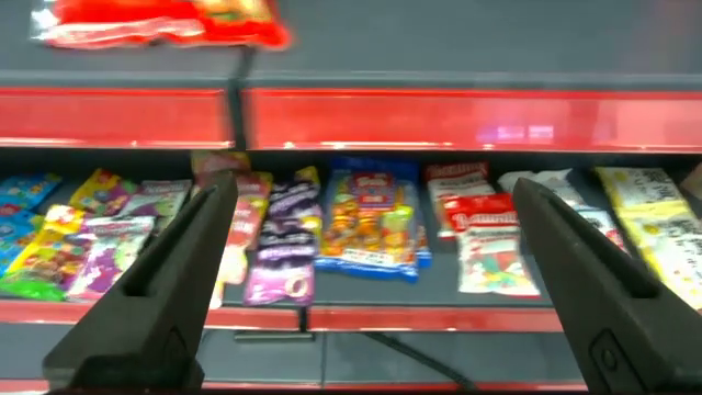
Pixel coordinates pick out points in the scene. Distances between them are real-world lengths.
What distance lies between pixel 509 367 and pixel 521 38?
669 mm

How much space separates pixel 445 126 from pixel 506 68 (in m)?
0.046

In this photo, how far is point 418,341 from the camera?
72.8 cm

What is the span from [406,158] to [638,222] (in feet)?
1.154

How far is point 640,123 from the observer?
0.202 metres

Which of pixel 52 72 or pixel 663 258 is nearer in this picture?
pixel 52 72

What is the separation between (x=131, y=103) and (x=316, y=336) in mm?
645

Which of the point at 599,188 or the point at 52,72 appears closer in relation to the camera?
the point at 52,72

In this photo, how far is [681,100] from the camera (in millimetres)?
197

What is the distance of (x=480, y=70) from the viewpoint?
200 millimetres

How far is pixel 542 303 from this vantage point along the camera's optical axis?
1.531 ft

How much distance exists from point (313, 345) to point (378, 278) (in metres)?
0.344

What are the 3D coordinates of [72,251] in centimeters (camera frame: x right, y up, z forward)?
(-38.3, -6.5, 50.1)

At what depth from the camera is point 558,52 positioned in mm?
213

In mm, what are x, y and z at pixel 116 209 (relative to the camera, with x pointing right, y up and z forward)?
(-348, -7, 541)

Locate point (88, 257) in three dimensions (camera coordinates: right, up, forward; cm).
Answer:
(-35.4, -7.1, 49.0)

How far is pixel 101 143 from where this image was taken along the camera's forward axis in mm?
215

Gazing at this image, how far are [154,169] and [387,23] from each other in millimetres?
508

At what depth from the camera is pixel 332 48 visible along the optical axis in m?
0.215

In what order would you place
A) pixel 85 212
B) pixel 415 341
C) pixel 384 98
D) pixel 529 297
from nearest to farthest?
pixel 384 98, pixel 529 297, pixel 85 212, pixel 415 341

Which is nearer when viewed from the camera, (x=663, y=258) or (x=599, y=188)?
(x=663, y=258)

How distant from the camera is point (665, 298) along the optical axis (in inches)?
3.10

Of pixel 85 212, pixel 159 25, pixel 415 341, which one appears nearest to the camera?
pixel 159 25
